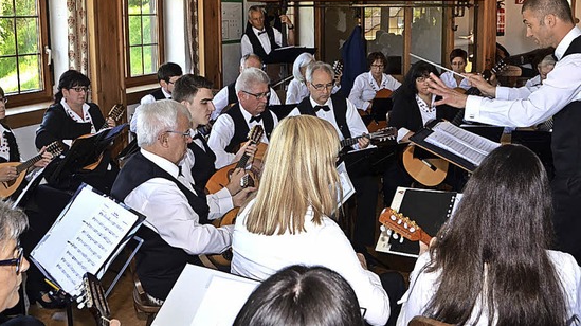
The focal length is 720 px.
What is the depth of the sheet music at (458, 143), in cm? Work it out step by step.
Endpoints: (431, 128), (490, 152)
True size ~ 33.3 cm
Size in the image = sqrt((490 - 431)**2 + (152 - 128)**2) = 64 px
Depth = focal length * true size / size in the image = 720 * 33.3 / 64 = 374.6 cm
